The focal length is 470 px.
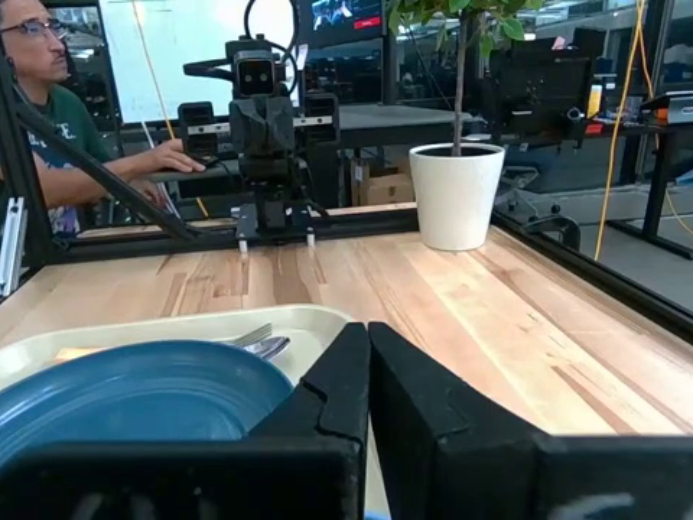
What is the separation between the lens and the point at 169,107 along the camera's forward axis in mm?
2793

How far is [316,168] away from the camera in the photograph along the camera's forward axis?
1063 millimetres

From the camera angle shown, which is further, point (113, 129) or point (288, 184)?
point (113, 129)

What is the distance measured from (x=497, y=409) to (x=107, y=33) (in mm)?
3213

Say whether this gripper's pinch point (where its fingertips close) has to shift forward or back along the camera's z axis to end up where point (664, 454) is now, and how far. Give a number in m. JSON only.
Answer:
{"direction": "back", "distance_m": 0.073}

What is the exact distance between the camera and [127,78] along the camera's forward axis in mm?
2733

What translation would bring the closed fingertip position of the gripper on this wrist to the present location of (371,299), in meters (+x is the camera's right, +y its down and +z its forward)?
(0.023, 0.027, 0.438)

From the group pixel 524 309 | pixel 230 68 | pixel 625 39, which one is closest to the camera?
pixel 524 309

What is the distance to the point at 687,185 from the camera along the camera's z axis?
14.283 feet

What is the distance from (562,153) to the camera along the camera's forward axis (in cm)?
359.4

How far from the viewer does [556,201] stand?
3.665 m

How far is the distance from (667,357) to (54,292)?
0.684 m

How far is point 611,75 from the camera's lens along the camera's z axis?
2455 mm

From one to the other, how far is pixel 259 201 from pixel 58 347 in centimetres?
36.5

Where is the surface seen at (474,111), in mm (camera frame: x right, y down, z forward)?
(695, -810, 2605)

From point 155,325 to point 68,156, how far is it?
339 mm

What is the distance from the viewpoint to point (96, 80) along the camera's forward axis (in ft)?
9.646

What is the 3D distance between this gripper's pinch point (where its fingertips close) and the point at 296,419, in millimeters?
49

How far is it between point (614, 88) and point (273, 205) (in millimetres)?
2472

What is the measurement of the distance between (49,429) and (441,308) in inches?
14.96

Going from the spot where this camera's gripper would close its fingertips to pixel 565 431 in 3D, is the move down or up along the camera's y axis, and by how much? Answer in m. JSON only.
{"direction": "down", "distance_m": 0.103}

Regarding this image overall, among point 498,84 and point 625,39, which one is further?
point 625,39

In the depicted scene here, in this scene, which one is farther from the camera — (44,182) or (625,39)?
(625,39)

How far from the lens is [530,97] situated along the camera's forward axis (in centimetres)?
227.9

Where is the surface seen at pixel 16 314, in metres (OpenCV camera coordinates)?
(-0.392, 0.064, 0.538)

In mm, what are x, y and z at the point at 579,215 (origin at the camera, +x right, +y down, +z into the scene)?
(1694, -321, 3497)

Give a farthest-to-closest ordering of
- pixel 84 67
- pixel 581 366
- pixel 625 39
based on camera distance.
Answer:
1. pixel 84 67
2. pixel 625 39
3. pixel 581 366
